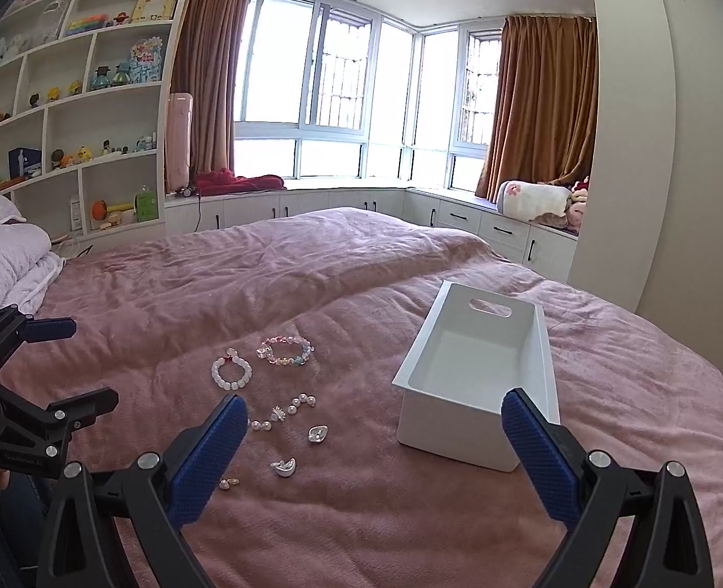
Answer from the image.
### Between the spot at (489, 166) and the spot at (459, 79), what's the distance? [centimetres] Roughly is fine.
100 centimetres

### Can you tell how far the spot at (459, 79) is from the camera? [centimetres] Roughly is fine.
235 centimetres

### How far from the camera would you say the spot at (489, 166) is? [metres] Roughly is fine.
2.23 metres

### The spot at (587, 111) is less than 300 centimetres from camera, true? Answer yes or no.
Yes

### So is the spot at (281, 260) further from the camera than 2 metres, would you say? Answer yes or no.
No

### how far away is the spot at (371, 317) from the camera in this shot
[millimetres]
568 millimetres

